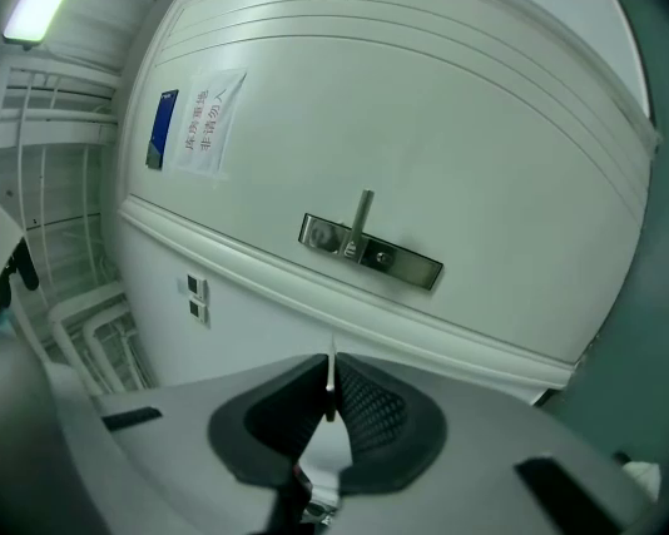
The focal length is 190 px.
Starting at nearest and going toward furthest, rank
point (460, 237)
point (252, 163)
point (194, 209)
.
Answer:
point (460, 237)
point (252, 163)
point (194, 209)

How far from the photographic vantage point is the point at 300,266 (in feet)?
1.522

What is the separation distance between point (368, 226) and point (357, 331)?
25.4cm

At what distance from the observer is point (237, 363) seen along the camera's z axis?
26.06 inches

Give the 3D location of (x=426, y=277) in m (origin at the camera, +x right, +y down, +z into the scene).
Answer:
(0.204, 0.023, 0.397)

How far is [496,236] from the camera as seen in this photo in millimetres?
340

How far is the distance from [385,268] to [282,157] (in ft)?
1.124

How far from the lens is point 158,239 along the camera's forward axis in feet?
1.846

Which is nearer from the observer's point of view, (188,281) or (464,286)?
(464,286)

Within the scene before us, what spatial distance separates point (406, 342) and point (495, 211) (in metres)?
0.369

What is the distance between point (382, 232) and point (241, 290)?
430 mm

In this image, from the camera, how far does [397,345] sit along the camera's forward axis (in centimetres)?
44.5

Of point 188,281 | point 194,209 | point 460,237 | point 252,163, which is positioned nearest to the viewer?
point 460,237

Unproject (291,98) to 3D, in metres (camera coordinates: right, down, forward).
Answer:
(-0.098, -0.382, 0.337)

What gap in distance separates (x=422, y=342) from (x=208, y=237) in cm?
66.2

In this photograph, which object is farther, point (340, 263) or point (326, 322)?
point (326, 322)

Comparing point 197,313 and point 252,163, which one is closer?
point 252,163

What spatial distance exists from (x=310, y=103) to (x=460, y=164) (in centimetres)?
34.4

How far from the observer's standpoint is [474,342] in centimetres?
42.3

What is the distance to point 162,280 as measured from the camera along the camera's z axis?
2.054 feet

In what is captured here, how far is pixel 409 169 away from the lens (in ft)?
1.123

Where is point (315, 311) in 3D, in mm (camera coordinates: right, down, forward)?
(-48, 109, 465)

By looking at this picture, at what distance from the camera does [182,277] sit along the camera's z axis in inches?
23.00
